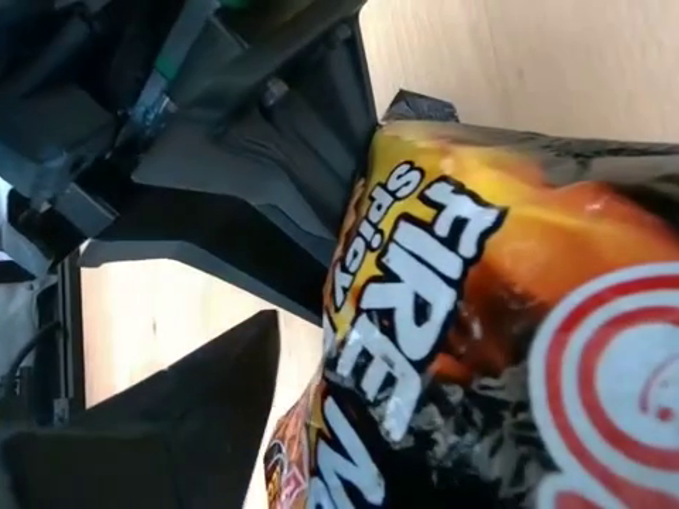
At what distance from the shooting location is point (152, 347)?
227 millimetres

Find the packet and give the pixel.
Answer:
(508, 283)

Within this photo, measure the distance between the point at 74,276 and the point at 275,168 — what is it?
0.260m

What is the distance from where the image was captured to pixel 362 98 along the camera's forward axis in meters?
0.095

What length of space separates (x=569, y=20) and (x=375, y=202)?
0.069 meters

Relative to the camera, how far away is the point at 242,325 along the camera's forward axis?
0.316 feet

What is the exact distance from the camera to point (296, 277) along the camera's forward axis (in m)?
0.122

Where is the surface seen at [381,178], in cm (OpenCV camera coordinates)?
(0.8, -1.4, 8.4)

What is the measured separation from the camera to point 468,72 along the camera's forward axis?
121 mm

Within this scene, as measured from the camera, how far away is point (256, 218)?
123 mm

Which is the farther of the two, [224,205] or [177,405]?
[224,205]

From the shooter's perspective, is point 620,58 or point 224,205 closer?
point 620,58

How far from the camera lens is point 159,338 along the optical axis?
222 mm

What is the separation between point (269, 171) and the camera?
8.8 centimetres

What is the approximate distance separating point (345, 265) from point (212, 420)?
0.110ft

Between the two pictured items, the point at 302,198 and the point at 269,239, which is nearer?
the point at 302,198

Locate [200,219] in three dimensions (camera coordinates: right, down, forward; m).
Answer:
(-0.035, -0.009, 0.118)
